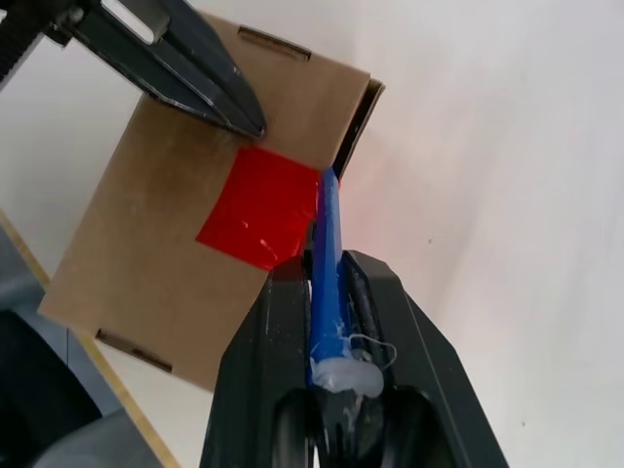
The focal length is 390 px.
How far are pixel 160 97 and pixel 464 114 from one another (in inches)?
6.58

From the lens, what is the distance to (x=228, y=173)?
0.474ft

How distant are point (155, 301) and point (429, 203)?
0.15m

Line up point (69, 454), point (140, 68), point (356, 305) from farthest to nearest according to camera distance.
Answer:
point (69, 454) > point (140, 68) > point (356, 305)

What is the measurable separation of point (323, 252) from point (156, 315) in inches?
3.17

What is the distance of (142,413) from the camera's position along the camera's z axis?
208mm

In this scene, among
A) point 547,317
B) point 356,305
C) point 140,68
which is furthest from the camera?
point 547,317

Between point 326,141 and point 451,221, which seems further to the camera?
point 451,221

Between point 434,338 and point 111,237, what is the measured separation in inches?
4.76

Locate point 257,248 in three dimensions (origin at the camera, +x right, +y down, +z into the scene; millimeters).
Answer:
(-18, 5, 140)

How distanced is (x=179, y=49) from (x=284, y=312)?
0.324 feet

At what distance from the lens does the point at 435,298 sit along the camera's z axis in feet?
0.68

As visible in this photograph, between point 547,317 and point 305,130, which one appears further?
point 547,317

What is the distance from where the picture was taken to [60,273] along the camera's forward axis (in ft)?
0.46

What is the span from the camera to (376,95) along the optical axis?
153 millimetres

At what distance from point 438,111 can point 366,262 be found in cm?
16.8

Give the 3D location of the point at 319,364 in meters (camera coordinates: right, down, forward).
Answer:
(0.002, 0.021, 0.061)

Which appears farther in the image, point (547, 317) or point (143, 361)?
point (547, 317)

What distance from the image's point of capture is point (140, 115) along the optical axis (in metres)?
0.15

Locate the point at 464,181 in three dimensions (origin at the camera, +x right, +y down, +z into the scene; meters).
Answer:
(0.087, -0.029, 0.213)

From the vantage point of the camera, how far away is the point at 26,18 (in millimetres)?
108

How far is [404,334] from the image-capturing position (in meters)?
0.06

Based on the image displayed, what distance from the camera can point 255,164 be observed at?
0.15 meters
